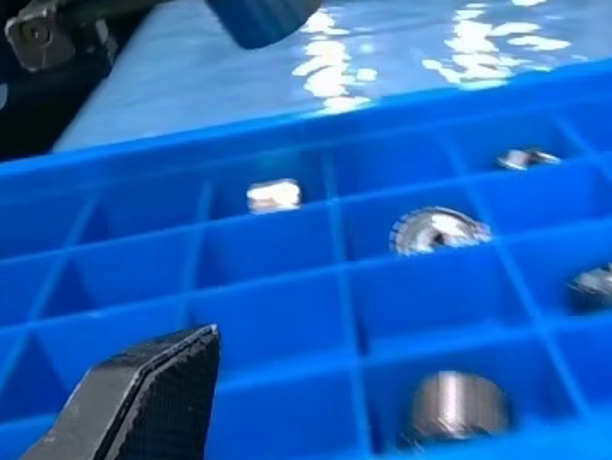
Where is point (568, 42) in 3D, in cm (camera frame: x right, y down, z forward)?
(20.0, -14.4, 50.9)

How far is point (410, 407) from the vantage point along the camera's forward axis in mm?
180

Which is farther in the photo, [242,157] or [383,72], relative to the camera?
[383,72]

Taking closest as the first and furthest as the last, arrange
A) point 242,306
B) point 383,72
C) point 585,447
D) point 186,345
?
point 186,345
point 585,447
point 242,306
point 383,72

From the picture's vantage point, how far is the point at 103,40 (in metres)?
0.214

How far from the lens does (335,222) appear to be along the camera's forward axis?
0.257 meters

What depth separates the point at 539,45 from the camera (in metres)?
0.514

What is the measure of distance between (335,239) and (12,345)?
11.4 centimetres

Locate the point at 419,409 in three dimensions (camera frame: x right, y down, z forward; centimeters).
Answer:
(3.0, 4.8, 17.7)

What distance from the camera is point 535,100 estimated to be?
0.302 m

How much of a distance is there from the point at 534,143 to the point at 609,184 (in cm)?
5.8

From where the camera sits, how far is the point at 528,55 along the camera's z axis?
1.638 feet

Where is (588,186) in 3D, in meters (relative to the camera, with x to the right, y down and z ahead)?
(0.114, -0.018, 0.263)

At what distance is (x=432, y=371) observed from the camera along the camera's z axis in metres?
0.185

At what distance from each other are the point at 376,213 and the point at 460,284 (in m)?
0.051

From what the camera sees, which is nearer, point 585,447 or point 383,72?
point 585,447

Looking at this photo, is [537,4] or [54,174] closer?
[54,174]

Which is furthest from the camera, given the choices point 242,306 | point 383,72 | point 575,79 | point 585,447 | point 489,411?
point 383,72

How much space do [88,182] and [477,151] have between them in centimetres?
17.5

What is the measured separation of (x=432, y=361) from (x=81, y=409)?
0.127 m

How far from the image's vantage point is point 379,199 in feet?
0.871

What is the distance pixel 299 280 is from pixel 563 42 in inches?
15.10

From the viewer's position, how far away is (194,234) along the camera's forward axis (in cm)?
26.7
